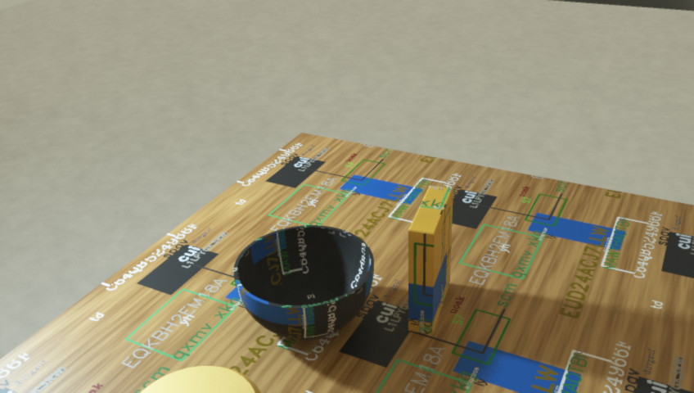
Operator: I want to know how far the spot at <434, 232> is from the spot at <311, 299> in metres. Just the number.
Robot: 0.13
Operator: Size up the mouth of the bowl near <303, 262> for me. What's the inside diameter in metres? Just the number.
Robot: 0.10
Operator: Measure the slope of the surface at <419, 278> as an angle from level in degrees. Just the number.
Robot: 90
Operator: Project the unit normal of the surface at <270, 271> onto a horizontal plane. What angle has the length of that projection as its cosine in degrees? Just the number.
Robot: 28
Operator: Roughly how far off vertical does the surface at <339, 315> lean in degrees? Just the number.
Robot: 11
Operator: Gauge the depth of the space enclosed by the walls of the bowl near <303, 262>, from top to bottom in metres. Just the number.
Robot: 0.05
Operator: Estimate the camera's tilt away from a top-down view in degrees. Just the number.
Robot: 60
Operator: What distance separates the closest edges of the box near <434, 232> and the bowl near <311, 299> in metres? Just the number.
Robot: 0.03
